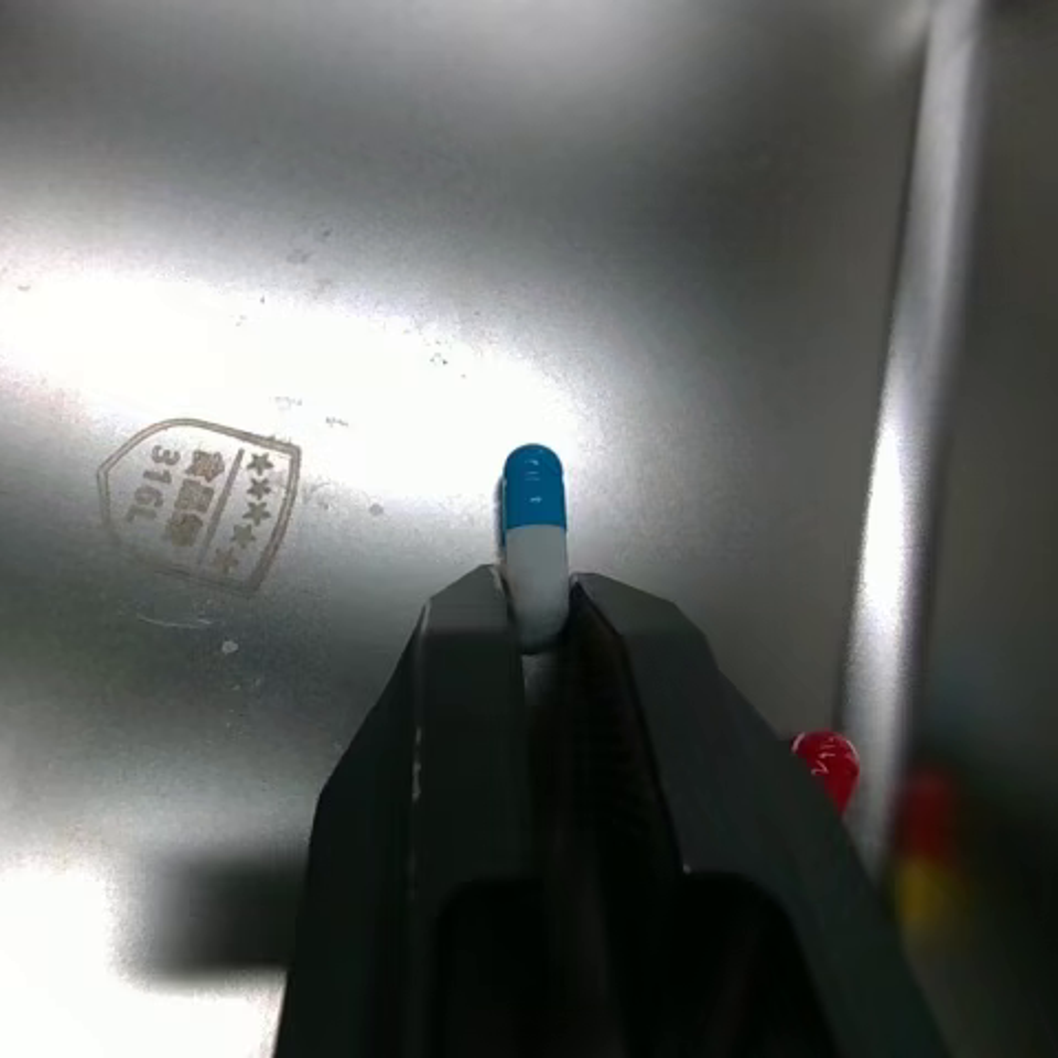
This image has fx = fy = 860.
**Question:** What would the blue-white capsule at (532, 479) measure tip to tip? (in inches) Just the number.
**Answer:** 1.0

